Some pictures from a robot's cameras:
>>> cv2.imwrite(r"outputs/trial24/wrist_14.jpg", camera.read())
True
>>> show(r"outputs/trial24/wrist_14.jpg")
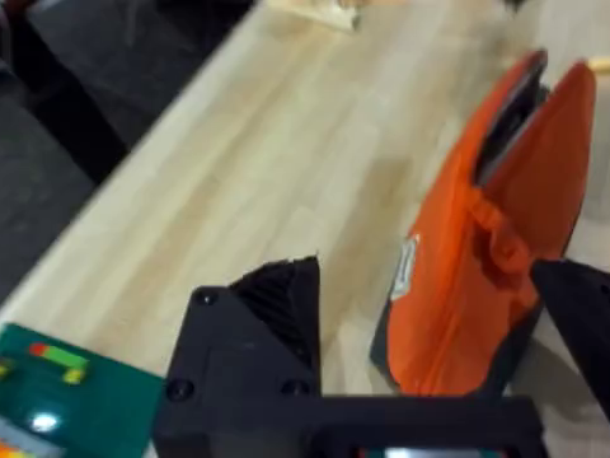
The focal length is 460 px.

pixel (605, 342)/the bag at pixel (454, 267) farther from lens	the bag at pixel (454, 267)
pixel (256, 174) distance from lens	401 millimetres
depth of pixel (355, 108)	422 millimetres
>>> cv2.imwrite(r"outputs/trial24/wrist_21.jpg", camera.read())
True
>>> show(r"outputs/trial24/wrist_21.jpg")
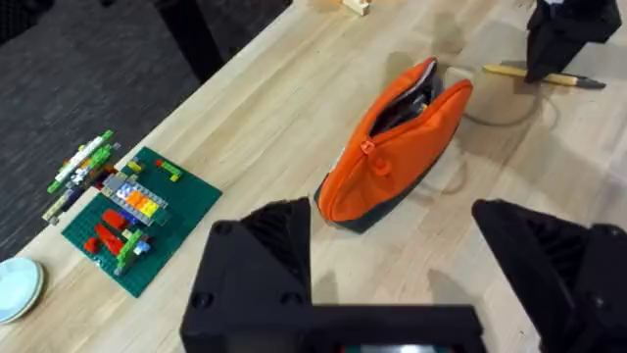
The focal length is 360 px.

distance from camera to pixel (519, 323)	350 millimetres
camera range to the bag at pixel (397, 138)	368 millimetres
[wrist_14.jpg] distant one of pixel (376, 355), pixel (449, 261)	pixel (376, 355)
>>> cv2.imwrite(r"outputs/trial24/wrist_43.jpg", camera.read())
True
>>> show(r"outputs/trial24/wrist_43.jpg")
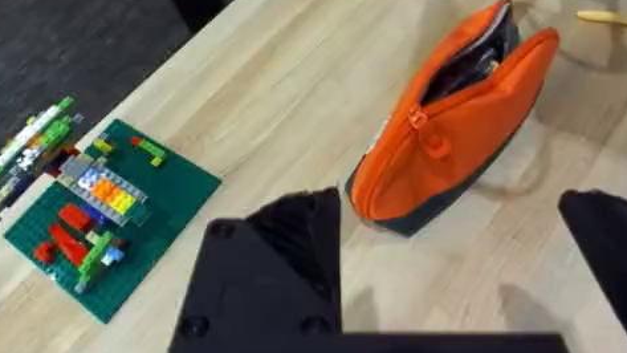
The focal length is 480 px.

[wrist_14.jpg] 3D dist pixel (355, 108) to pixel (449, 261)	243 millimetres
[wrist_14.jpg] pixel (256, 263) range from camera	348 millimetres
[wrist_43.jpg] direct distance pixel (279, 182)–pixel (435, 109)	179 millimetres
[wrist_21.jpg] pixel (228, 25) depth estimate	2095 millimetres
